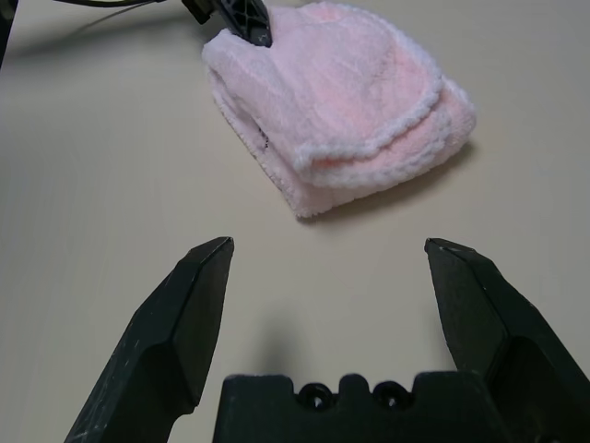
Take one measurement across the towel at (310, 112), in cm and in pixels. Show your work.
Real size ≈ 12.9 cm
Opposite edges: (253, 154), (411, 39)
Size in the image = √((411 - 253)² + (154 - 39)²) = 195 px
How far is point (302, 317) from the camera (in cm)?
15.9
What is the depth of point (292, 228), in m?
0.190
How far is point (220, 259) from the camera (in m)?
0.112
